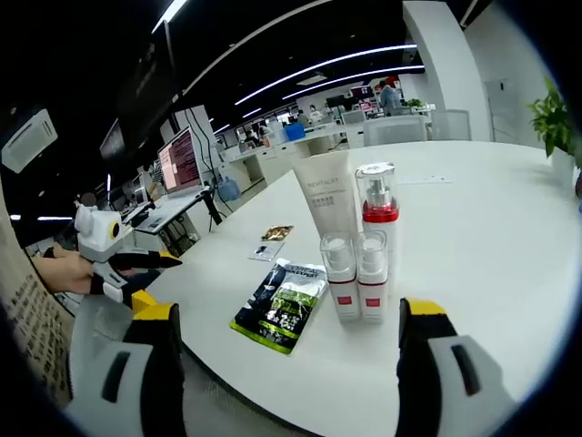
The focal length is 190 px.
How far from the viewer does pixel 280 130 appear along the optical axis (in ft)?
9.04

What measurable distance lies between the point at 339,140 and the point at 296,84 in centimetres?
218.5

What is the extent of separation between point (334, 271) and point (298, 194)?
50.1 centimetres

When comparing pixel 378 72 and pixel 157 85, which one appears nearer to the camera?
pixel 157 85

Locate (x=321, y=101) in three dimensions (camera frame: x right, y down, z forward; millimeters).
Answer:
(940, -3366, 4734)

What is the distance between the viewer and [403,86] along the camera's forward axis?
3666 millimetres

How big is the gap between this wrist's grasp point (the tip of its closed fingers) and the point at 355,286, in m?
0.07

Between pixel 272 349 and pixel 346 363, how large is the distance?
3.77 inches

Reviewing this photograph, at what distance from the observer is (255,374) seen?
0.17 metres

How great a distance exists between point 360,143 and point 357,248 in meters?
2.21

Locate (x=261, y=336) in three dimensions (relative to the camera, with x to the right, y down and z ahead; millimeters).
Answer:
(-37, 160, 222)

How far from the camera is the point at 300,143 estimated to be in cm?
270.1

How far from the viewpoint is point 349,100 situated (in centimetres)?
386.3

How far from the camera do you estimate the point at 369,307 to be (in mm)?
169

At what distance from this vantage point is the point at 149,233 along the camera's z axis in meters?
0.48

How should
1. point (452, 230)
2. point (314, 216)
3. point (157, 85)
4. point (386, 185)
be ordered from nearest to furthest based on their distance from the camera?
point (386, 185)
point (314, 216)
point (452, 230)
point (157, 85)

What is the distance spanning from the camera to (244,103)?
4.69 m

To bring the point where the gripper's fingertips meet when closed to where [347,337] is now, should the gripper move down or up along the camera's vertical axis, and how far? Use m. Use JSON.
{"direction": "down", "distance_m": 0.085}

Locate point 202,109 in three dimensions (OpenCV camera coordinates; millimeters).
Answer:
(-1982, -2483, 3547)

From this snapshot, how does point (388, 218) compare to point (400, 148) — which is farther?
point (400, 148)

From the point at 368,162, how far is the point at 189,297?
0.78 meters

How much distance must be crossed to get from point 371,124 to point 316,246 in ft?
3.54

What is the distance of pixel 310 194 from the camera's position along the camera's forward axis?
197 millimetres

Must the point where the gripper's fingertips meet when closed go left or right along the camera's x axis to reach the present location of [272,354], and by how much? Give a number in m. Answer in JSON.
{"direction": "left", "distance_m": 0.032}

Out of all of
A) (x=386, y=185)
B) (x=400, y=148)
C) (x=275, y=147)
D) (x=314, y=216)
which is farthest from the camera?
(x=275, y=147)

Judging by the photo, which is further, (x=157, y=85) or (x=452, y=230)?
(x=157, y=85)

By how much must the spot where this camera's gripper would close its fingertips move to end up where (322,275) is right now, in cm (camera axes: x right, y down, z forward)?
(4.2, 3.6, 16.4)
